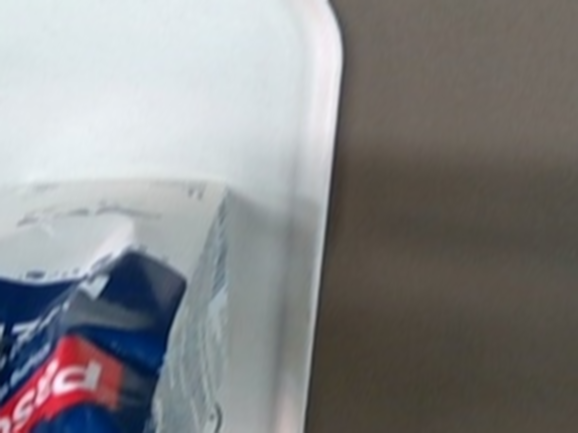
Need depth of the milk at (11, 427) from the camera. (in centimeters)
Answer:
11.8 cm
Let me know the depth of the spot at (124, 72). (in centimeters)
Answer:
27.9 cm
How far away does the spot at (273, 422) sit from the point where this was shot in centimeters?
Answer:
31.0 cm
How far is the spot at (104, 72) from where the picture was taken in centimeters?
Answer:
27.9 cm
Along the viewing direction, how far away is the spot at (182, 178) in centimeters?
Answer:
28.9 cm
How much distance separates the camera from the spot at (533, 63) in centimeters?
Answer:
28.8 cm
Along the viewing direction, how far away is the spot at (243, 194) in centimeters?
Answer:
29.0 cm
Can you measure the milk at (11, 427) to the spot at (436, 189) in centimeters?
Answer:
20.3 cm
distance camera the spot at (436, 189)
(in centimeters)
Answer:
29.7 cm
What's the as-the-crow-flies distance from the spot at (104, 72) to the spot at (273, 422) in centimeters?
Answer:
14.0 cm
